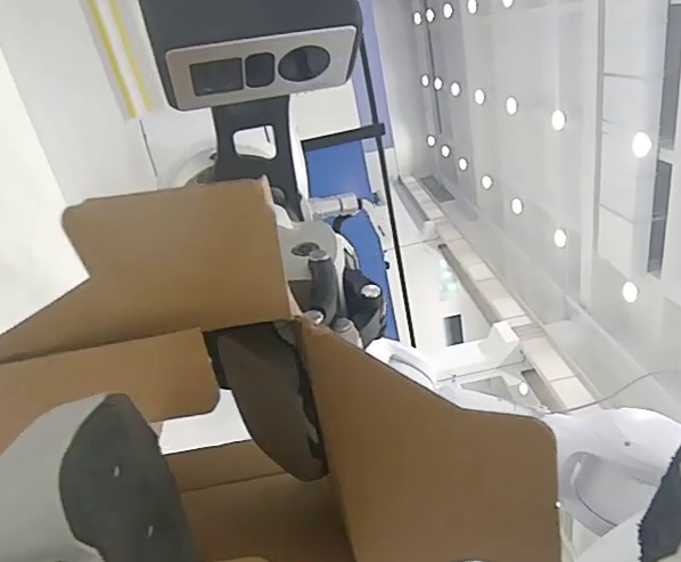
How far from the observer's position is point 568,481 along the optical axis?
0.542 metres

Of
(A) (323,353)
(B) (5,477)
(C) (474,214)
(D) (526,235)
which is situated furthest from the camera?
(C) (474,214)

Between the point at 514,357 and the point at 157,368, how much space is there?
6660 millimetres

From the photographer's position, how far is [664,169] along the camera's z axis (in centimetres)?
498.7

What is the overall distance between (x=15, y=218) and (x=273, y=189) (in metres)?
0.360

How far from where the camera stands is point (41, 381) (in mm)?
137

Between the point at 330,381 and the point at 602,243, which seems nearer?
the point at 330,381

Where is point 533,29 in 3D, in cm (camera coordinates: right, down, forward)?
(211.5, -272.4, 643.6)

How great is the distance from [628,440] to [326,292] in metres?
0.435

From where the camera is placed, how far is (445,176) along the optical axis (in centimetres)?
835.1

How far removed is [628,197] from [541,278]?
5.645ft

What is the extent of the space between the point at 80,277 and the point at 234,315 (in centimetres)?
55.1

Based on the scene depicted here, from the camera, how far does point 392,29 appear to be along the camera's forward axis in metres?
7.979

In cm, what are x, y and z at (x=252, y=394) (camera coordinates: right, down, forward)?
(-2.9, 3.6, 17.7)

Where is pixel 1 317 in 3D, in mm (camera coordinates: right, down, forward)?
(-276, 30, 468)

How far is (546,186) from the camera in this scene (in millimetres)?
6573

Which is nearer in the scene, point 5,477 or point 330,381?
point 5,477

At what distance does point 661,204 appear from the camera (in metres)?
5.087

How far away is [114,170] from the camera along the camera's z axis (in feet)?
8.956

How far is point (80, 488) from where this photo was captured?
0.303ft

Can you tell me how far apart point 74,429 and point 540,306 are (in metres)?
7.097

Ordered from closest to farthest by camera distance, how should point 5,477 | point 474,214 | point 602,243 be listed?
1. point 5,477
2. point 602,243
3. point 474,214

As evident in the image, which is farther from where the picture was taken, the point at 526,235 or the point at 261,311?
the point at 526,235
